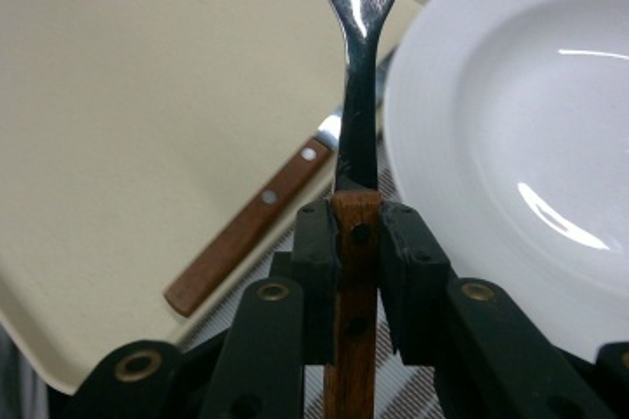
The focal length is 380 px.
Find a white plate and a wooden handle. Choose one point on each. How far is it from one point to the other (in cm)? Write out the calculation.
White plate: at (540, 95), depth ≈ 18.3 cm
Wooden handle: at (229, 248), depth ≈ 16.3 cm
Offset in the image plane ≈ 16.3 cm
Depth offset = 18.3 − 16.3 = 2.0 cm
Total distance = √(offset in the image plane² + depth offset²) = √(16.3² + 2.0²) = 16.4 cm
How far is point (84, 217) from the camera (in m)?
0.187
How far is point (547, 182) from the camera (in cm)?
16.9
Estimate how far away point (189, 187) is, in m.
0.187
